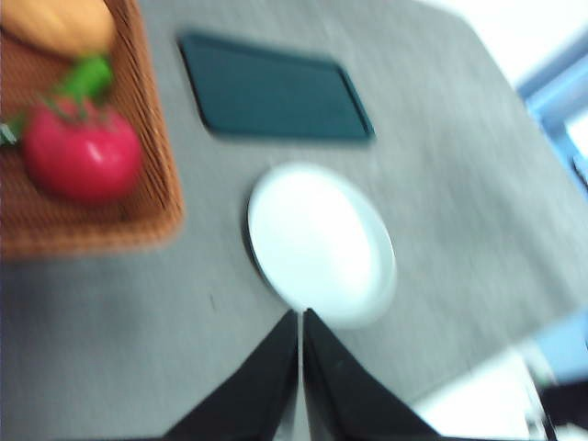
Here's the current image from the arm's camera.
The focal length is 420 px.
**Question:** Along the line the hand is pointing, how far ahead of the fingertips does the basket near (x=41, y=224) lie?
**Answer:** 19.5 cm

**Question:** Relative to the hand, does the tomato fall on the left or right?
**Answer:** left

**Question:** Operator question: is the basket to the gripper's left in this view? Write 1 for yes and 0 for no.
**Answer:** 1

**Question:** Still short of the tomato after the jaws advance 10 cm straight ahead? Write 1 for yes and 0 for no.
**Answer:** 1

**Question:** gripper cam: up or down to line up with the tomato?
**Answer:** up

